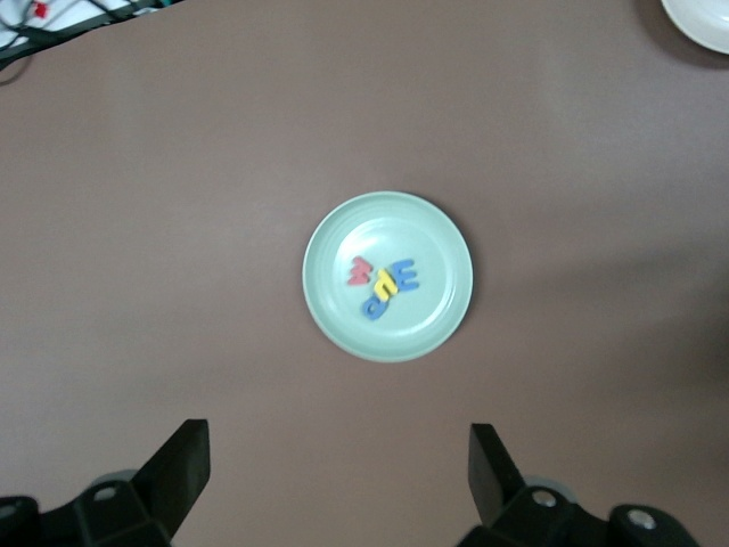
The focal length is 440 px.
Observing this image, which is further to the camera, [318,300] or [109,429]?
[109,429]

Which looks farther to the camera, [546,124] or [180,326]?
[180,326]

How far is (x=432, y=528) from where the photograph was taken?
58.0cm

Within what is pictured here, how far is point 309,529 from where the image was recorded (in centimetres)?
61.1

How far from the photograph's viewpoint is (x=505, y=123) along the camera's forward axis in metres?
0.49

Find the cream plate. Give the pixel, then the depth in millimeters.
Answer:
(701, 23), 435 millimeters

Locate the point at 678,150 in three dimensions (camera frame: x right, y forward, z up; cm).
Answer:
(33.2, 46.9, 13.6)

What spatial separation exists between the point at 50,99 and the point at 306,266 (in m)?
0.42

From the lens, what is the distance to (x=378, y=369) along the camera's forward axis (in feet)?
1.83

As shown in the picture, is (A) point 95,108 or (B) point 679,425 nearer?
(B) point 679,425

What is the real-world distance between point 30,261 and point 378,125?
20.74 inches

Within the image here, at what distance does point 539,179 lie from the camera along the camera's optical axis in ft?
1.63

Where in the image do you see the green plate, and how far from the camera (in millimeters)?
[444,228], 502 millimeters

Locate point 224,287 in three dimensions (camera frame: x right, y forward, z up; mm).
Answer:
(-187, 578, -12)

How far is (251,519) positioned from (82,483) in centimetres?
27.1

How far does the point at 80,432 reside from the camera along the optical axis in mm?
650

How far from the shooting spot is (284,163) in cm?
54.1

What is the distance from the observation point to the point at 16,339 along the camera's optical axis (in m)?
0.64

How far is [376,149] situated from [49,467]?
68.0cm
